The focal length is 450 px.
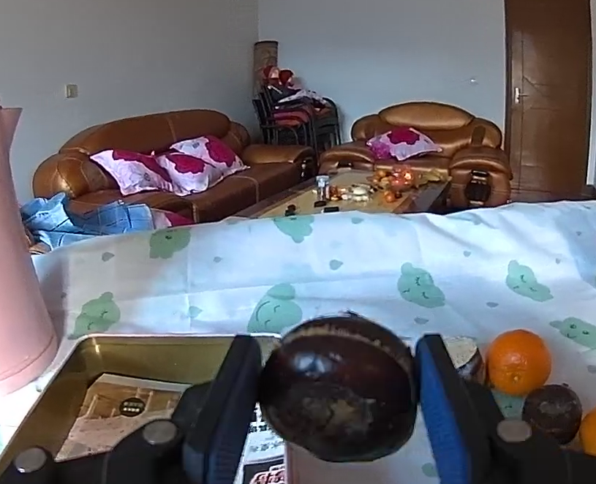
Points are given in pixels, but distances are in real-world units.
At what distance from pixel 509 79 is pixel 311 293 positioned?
4.16 metres

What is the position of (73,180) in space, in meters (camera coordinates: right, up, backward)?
(-1.263, 0.336, -2.266)

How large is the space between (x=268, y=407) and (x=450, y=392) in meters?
0.05

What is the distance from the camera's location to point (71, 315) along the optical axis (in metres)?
0.40

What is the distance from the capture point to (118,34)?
9.266 feet

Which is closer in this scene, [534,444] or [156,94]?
[534,444]

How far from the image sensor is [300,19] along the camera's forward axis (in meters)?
4.29

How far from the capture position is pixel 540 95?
3640mm

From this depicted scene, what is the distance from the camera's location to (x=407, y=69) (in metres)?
4.03

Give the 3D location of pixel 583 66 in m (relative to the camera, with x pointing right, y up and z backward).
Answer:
(2.686, 1.682, -3.375)

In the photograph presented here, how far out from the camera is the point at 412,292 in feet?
1.42

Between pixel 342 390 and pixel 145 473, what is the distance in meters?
0.05

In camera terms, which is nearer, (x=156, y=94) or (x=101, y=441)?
(x=101, y=441)

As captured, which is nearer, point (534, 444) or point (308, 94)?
point (534, 444)

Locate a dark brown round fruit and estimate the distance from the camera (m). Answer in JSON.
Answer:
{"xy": [338, 387], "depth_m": 0.103}

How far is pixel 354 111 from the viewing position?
4351 mm

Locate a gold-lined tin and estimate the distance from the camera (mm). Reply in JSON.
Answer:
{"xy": [108, 362], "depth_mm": 297}

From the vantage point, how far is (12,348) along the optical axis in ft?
0.97

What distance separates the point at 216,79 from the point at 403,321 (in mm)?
3980
